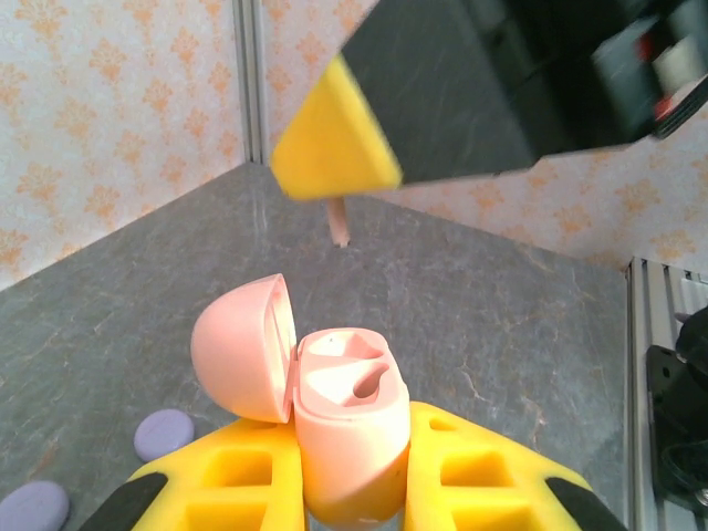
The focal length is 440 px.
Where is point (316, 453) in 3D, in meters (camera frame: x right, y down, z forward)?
(-0.005, 0.029, 0.068)

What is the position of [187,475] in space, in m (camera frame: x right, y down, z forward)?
(-0.023, 0.029, 0.061)

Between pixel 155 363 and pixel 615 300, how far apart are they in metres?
0.588

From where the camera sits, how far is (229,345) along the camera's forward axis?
68mm

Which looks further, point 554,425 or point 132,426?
point 554,425

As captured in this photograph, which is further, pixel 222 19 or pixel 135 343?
pixel 222 19

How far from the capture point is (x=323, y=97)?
107 millimetres

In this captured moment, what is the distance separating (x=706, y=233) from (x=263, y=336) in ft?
2.512

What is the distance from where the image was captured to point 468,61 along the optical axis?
3.95 inches

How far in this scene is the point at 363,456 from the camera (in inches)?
2.61

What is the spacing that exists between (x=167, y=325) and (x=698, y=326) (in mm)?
529

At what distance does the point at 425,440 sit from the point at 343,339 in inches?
1.30

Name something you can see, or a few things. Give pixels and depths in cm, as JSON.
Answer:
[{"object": "open-lidded pink plastic charging case", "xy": [344, 387], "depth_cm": 7.9}]

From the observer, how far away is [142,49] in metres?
0.633

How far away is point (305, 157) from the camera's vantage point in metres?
0.119

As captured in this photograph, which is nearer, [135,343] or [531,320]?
[135,343]

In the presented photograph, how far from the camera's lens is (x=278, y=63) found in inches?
31.58

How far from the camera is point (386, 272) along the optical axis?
612 millimetres
